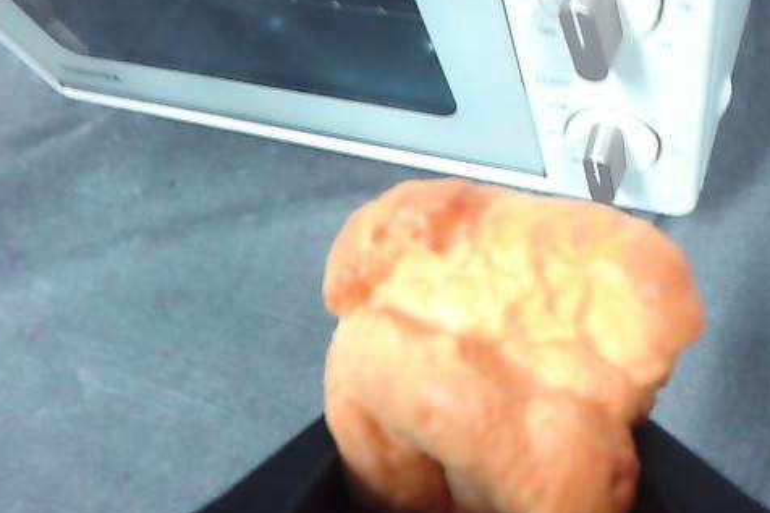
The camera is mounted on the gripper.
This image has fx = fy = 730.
The camera sees the oven at a depth of 28.2 centimetres.
Looking through the camera, the bread is about 9.0 centimetres away.
For the bread, the width is 4.2 centimetres.
A straight line from the oven at pixel (435,62) to the bread at pixel (507,337) would be 20.9 centimetres long.
